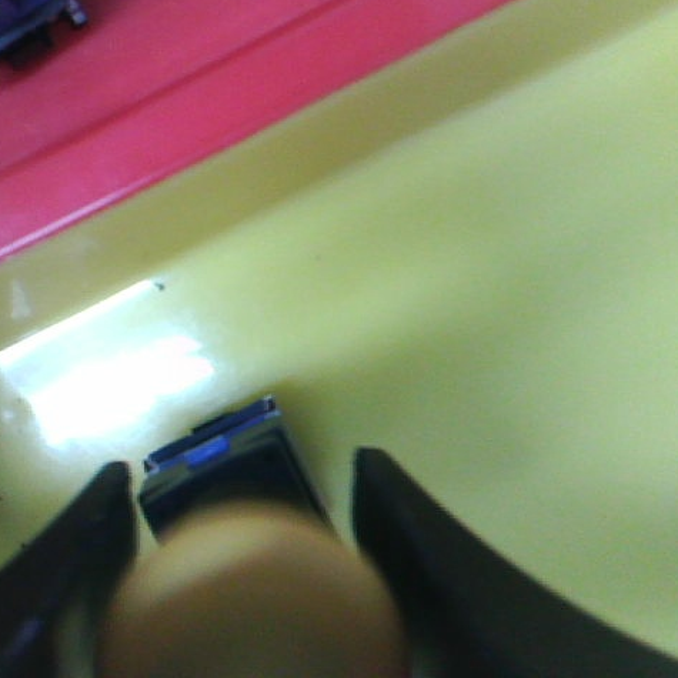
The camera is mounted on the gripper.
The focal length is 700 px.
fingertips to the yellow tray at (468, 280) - Right: 0.050 m, then up: 0.022 m, then forward: 0.057 m
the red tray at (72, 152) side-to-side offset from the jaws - Left: 0.034 m
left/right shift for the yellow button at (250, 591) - Left: 0.001 m
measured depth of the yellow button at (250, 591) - 0.086 m
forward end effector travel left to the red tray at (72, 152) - 0.037 m
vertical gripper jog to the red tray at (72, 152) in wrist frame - Up: 0.054 m
